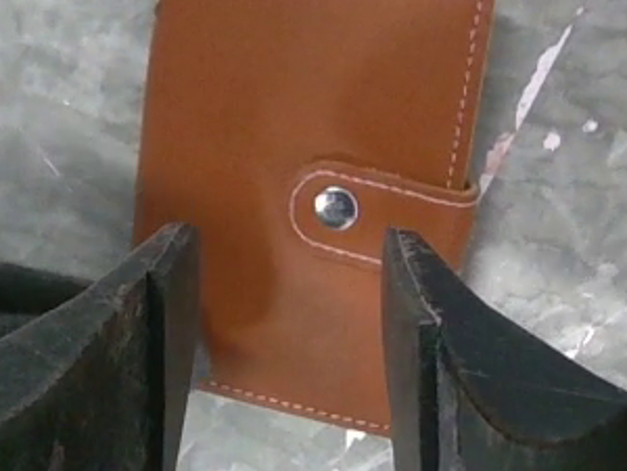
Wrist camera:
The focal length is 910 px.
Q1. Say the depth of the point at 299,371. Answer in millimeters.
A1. 223

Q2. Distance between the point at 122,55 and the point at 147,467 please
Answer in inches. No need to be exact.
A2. 5

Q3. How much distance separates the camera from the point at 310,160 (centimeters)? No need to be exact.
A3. 20

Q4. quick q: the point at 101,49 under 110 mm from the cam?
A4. no

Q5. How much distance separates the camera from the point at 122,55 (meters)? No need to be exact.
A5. 0.23

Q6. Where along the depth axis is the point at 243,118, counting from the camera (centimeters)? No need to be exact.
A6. 21

